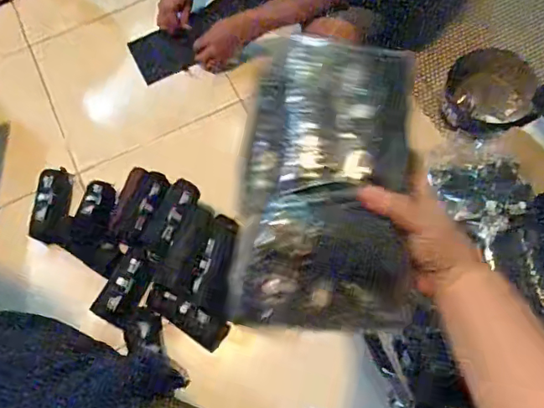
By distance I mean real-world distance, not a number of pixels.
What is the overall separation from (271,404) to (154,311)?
27.5cm

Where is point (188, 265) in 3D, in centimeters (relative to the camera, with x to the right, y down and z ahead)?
(-16.0, 11.9, 96.4)

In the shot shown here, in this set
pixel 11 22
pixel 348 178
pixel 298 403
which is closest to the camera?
pixel 348 178

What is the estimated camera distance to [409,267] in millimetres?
426

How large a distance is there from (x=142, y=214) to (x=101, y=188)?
127mm

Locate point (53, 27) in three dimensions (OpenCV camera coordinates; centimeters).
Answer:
(-54.3, -43.9, 126.8)

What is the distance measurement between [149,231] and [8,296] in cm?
38.4

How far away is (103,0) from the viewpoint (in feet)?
4.327

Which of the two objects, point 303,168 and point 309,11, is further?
point 309,11

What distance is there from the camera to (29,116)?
1.184m

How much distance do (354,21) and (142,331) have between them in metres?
0.751

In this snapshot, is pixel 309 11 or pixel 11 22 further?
pixel 11 22

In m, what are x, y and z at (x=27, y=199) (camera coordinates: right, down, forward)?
(-0.544, -0.009, 1.134)

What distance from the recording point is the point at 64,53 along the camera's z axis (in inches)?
49.36

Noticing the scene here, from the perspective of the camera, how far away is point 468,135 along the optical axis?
105.0 cm

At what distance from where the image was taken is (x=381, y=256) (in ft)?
1.402

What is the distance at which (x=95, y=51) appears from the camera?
1.283 m

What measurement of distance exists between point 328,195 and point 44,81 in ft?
3.352

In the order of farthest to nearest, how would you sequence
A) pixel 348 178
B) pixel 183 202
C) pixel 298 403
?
pixel 183 202 > pixel 298 403 > pixel 348 178

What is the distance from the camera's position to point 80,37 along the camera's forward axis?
127.9 cm

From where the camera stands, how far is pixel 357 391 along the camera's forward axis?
0.869 meters

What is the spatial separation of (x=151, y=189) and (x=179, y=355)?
317 mm

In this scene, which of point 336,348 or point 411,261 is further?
point 336,348
